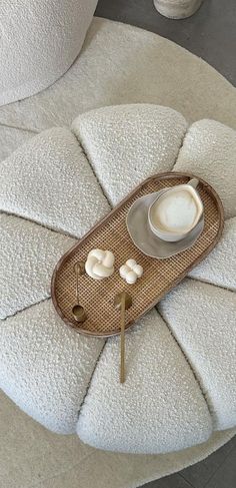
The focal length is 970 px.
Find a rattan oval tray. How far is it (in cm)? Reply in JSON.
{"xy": [123, 251], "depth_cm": 188.6}
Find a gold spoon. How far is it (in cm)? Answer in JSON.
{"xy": [122, 306], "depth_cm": 182.0}
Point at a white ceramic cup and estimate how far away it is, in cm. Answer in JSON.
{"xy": [184, 228], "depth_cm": 186.8}
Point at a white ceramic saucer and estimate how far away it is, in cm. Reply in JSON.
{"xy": [149, 237], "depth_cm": 188.5}
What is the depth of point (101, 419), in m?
1.824
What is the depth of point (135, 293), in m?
1.861
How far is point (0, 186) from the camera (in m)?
1.970
